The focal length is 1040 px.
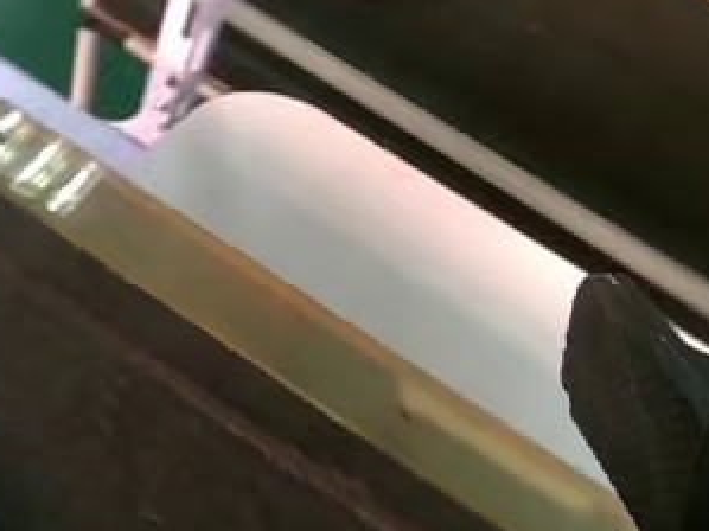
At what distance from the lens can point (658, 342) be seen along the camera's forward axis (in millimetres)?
141

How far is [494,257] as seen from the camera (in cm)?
54.1

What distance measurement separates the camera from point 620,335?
148mm

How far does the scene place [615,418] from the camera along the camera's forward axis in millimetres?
149

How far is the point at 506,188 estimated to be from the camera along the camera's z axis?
1.052 m

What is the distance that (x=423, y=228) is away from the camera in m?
0.534

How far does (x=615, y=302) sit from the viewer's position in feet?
0.502

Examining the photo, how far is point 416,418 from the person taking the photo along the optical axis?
15.75 inches
